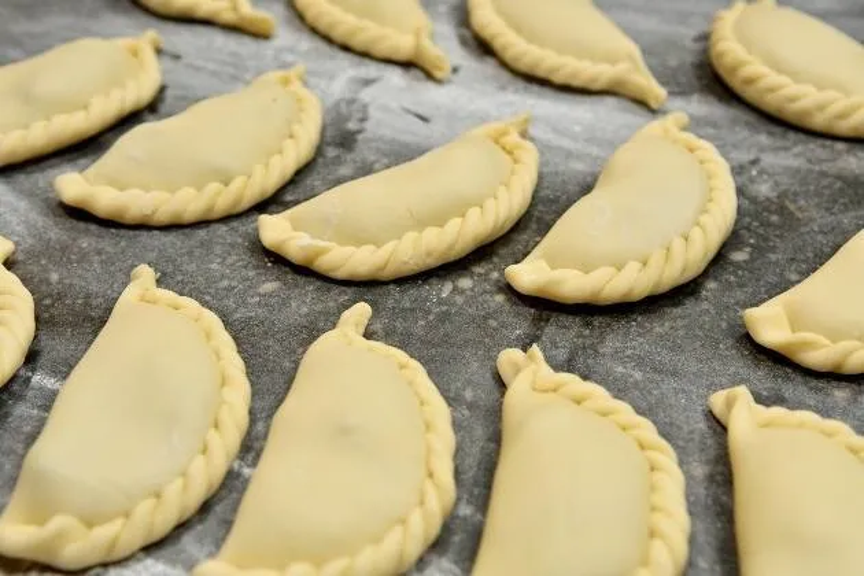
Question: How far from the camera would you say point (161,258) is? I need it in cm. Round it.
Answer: about 61 centimetres

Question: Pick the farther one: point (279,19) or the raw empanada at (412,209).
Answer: point (279,19)

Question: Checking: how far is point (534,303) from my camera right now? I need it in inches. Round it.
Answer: about 24 inches

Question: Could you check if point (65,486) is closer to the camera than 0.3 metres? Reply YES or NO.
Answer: NO

